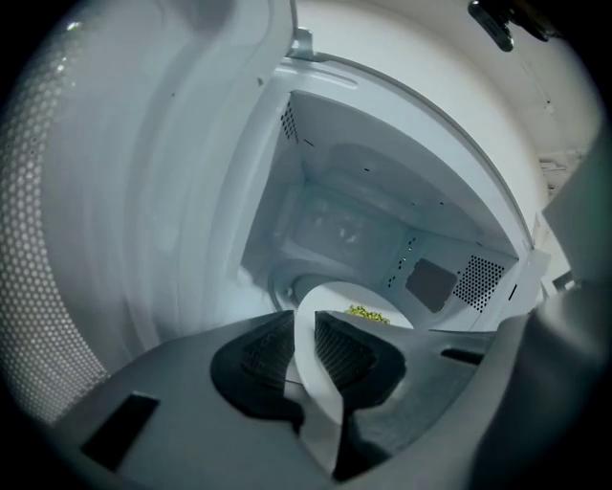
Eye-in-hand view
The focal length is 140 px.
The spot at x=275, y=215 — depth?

26.4 centimeters

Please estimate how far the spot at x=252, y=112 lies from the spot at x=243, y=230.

6.9 centimeters

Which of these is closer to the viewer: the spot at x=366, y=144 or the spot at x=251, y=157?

the spot at x=251, y=157

